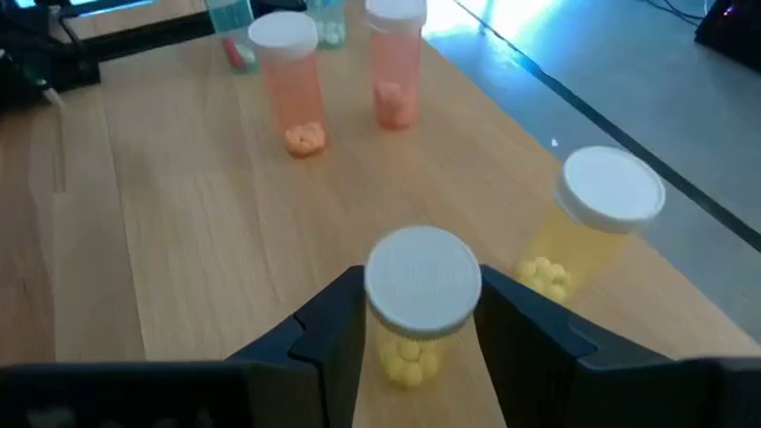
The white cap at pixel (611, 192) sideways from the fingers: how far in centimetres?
Right by 4.7 centimeters
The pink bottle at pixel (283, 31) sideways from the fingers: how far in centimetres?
Left by 5.1 centimeters
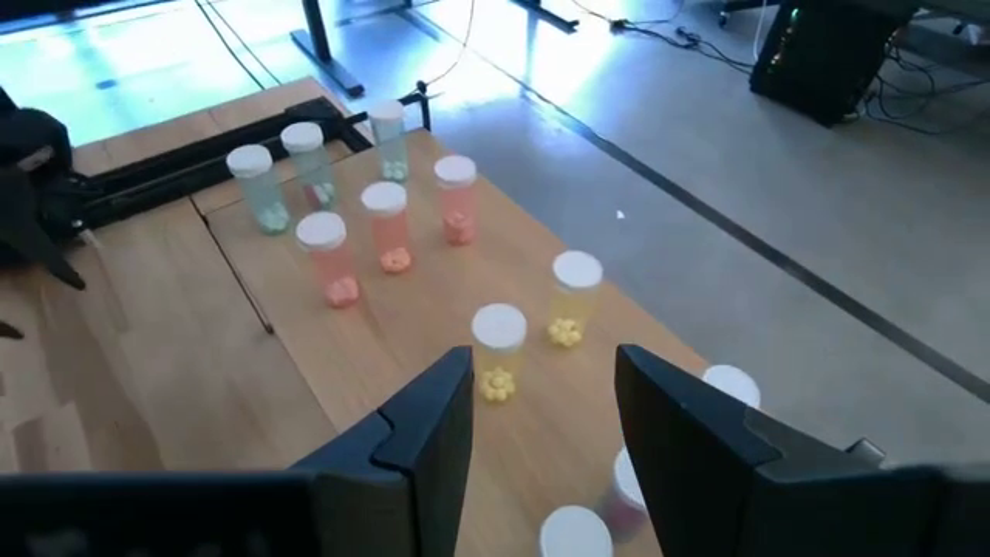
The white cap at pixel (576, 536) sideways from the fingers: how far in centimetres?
Right by 1.5 centimeters
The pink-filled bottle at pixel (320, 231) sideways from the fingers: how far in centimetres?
Left by 11.4 centimeters
